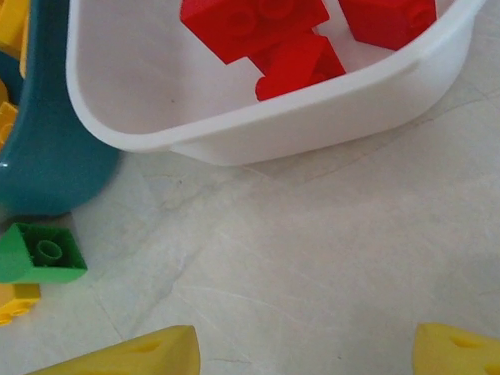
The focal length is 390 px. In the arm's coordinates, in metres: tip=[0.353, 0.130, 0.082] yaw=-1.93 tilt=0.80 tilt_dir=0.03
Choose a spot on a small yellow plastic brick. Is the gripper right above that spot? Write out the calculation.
Small yellow plastic brick: pixel (6, 5)
Where the gripper would land: (369, 329)
Offset right in the image: about -0.192 m
Offset up in the image: about 0.180 m
Image right, in the arm's axes = (cos(yaw), sin(yaw)) = (cos(-1.93), sin(-1.93)) = (-0.352, -0.936)
Image up, in the arm's axes = (-sin(yaw), cos(yaw)) = (0.936, -0.352)
Move = offset right * image right + offset up * image up = -0.192 * (-0.352, -0.936) + 0.180 * (0.936, -0.352) = (0.236, 0.116) m
New position = tip + move = (0.353, 0.130) + (0.236, 0.116) = (0.589, 0.246) m
Length of the move = sqrt(0.236^2 + 0.116^2) = 0.263 m
Lined up (within 0.02 m)? 0.263 >= 0.02, so no
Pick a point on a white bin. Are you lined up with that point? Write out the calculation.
White bin: pixel (150, 90)
Where the gripper would land: (369, 329)
Offset right in the image: about -0.094 m
Offset up in the image: about 0.112 m
Image right, in the arm's axes = (cos(yaw), sin(yaw)) = (cos(-1.93), sin(-1.93)) = (-0.352, -0.936)
Image up, in the arm's axes = (-sin(yaw), cos(yaw)) = (0.936, -0.352)
Move = offset right * image right + offset up * image up = -0.094 * (-0.352, -0.936) + 0.112 * (0.936, -0.352) = (0.138, 0.049) m
New position = tip + move = (0.353, 0.130) + (0.138, 0.049) = (0.491, 0.179) m
Length of the move = sqrt(0.138^2 + 0.049^2) = 0.146 m
Lined up (within 0.02 m)? 0.146 >= 0.02, so no
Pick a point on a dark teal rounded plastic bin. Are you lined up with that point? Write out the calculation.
Dark teal rounded plastic bin: pixel (53, 166)
Where the gripper would land: (369, 329)
Offset right in the image: about -0.136 m
Offset up in the image: about 0.074 m
Image right, in the arm's axes = (cos(yaw), sin(yaw)) = (cos(-1.93), sin(-1.93)) = (-0.352, -0.936)
Image up, in the arm's axes = (-sin(yaw), cos(yaw)) = (0.936, -0.352)
Move = offset right * image right + offset up * image up = -0.136 * (-0.352, -0.936) + 0.074 * (0.936, -0.352) = (0.117, 0.101) m
New position = tip + move = (0.353, 0.130) + (0.117, 0.101) = (0.470, 0.231) m
Length of the move = sqrt(0.117^2 + 0.101^2) = 0.155 m
Lined up (within 0.02 m)? 0.155 >= 0.02, so no
